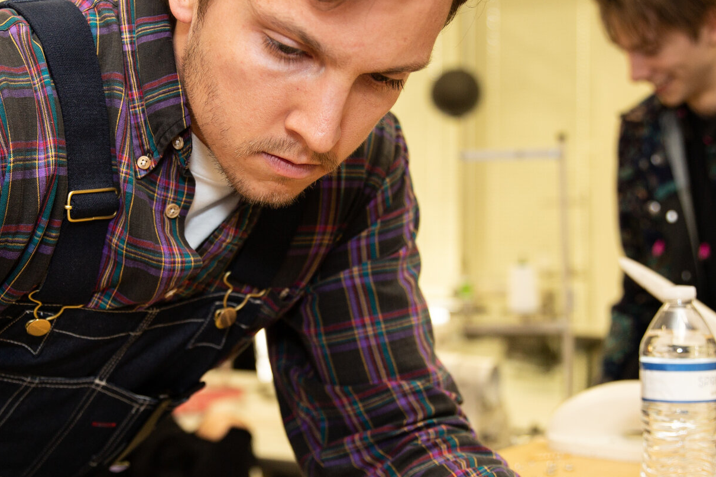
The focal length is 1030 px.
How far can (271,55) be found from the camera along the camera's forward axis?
90 centimetres

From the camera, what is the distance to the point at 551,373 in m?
6.76

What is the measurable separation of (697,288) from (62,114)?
1754 mm

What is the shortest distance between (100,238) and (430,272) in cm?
626

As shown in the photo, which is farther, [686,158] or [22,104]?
[686,158]

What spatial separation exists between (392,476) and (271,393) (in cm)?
255

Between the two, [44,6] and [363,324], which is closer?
[44,6]

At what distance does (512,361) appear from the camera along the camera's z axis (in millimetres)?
6953

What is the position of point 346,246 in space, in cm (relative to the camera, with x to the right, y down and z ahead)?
(-1, 1, 120)

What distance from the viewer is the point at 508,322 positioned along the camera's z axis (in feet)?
14.2

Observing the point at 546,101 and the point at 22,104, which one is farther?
the point at 546,101

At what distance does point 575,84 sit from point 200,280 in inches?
239

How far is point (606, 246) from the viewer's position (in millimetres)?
6656

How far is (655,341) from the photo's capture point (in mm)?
1508

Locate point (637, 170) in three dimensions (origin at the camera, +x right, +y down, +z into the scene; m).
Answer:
(0.65, -0.16, 2.43)

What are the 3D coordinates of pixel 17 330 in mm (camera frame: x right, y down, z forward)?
(-323, 88, 970)

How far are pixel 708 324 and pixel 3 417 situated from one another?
112 cm

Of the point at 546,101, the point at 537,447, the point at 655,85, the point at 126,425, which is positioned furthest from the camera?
the point at 546,101

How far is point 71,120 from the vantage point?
905mm

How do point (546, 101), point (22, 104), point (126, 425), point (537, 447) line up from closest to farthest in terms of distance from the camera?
point (22, 104) → point (126, 425) → point (537, 447) → point (546, 101)

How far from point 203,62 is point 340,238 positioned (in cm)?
31

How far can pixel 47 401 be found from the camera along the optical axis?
3.38 feet

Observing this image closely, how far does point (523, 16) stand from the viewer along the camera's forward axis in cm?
702
